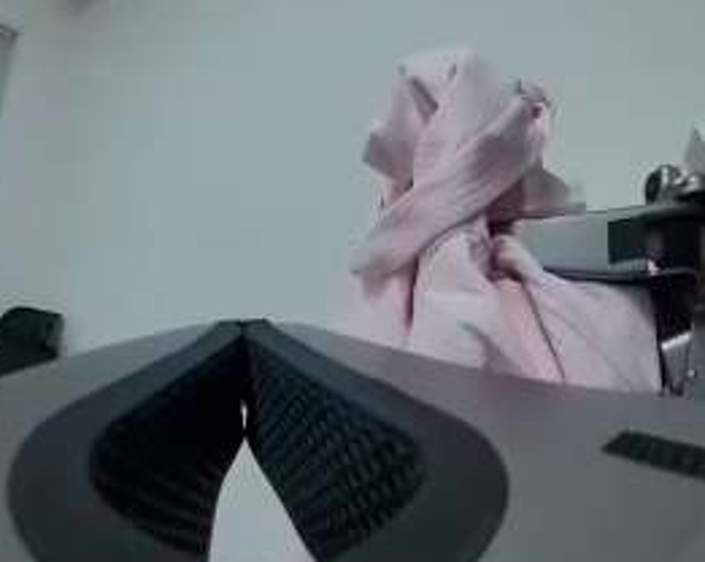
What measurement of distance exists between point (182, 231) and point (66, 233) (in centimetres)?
69.4

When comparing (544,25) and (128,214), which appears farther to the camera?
(128,214)

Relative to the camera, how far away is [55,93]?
5.072 feet

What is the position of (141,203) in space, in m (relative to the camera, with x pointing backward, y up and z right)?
(-1.349, 0.246, -0.762)

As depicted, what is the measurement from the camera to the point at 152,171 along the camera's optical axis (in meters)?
1.334

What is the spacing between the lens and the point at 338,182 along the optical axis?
111.4cm

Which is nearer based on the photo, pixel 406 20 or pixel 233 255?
pixel 406 20

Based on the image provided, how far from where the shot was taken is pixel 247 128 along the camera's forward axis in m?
1.204

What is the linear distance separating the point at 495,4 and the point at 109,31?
5.640ft

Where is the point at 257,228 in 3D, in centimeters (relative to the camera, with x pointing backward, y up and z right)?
(-119.8, 14.8, -27.6)

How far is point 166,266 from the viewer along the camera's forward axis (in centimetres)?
130.8

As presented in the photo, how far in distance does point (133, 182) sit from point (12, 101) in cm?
88.0

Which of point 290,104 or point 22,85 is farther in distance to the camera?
point 22,85

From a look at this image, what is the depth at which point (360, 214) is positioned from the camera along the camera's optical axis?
109.8cm

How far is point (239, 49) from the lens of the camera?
3.978 feet

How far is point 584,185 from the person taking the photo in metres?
0.925

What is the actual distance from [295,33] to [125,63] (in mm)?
872

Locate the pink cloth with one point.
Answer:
[457, 214]
